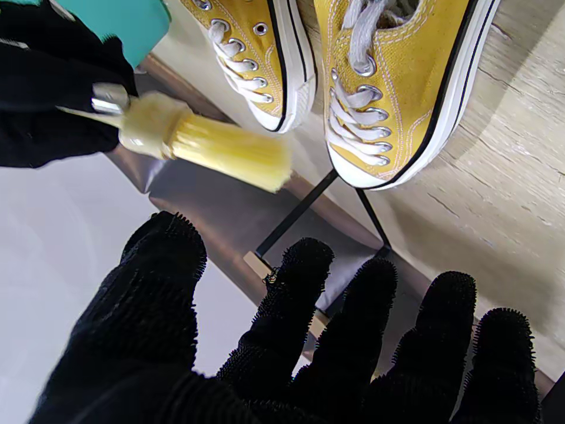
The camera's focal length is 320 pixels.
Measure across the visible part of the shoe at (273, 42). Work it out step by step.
Real size ≈ 6.9 cm
Endpoints: (224, 71), (302, 26)
Apparent size = sqrt((302 - 224)^2 + (71 - 26)^2) = 90 px
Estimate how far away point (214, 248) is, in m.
0.572
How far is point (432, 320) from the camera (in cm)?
11.0
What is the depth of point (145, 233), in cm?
8.3
